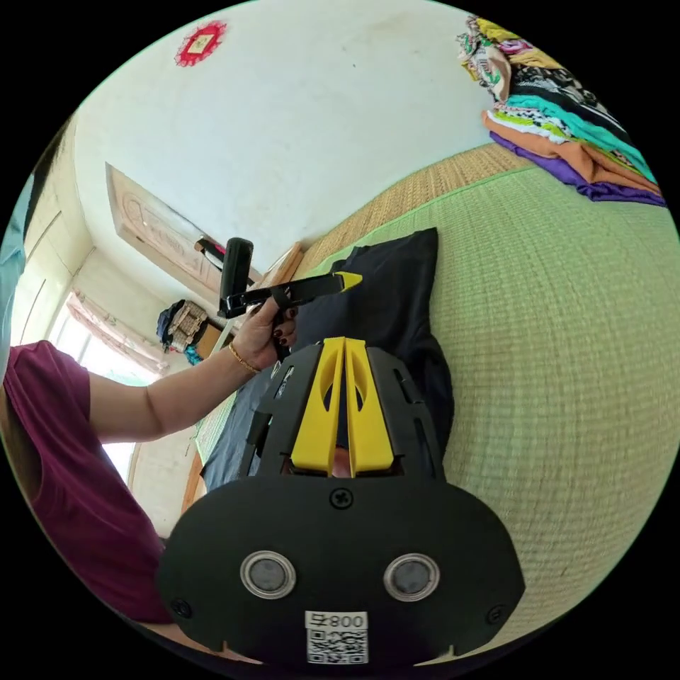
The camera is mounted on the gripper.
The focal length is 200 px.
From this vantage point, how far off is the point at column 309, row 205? About 0.711 metres
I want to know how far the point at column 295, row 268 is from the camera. About 0.856 metres
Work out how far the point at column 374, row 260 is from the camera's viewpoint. About 0.345 metres
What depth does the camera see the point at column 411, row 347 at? About 0.196 metres
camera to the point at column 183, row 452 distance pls About 2.110 metres
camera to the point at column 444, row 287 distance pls About 0.213 metres
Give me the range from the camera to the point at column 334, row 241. About 0.650 metres
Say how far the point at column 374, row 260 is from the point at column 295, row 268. About 0.611 metres
